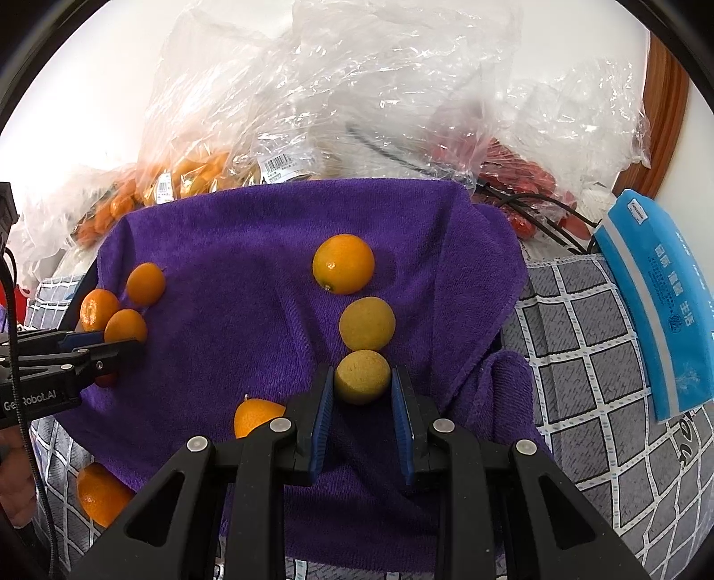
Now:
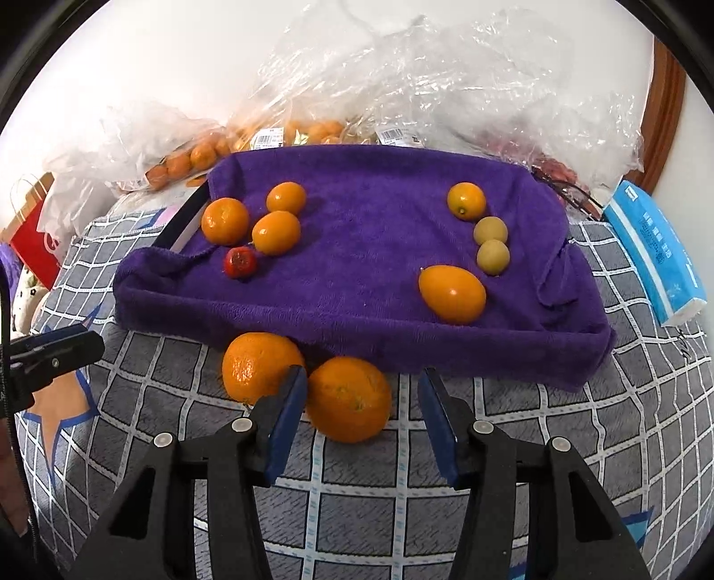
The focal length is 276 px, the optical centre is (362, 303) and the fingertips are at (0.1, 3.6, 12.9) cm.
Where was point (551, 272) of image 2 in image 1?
[457, 399]
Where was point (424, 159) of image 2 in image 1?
[306, 198]
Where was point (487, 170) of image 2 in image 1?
[398, 199]
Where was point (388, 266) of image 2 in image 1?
[219, 385]
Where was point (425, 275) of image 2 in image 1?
[239, 415]
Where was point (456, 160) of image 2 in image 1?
[349, 191]
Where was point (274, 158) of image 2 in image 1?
[155, 220]
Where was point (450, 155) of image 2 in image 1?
[341, 184]
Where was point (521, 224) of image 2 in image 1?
[436, 295]
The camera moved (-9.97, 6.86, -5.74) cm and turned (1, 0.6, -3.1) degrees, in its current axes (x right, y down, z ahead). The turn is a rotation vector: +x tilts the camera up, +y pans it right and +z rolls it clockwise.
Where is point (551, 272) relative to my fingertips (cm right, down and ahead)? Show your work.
In image 1: (457, 399)
Lens distortion: too large to triangulate
Estimated depth: about 16.4 cm
Right of the camera: about 13.7 cm
Down from the camera: about -2.2 cm
From the fingertips = (right, down, depth) - fingertips = (13.7, -2.2, 16.4) - (0.1, 3.6, 12.9) = (13.6, -5.8, 3.5) cm
If I closed now, would that point be between the fingertips? no
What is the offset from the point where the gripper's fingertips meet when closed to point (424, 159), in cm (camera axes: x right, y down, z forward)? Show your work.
In image 1: (306, 198)
Lens distortion: too large to triangulate
Estimated depth: about 23.9 cm
Right of the camera: about 6.1 cm
Down from the camera: about -14.1 cm
From the fingertips = (right, down, depth) - fingertips = (6.1, -14.1, 23.9) - (0.1, 3.6, 12.9) = (6.0, -17.7, 11.0) cm
If I closed now, would that point be between the fingertips? no
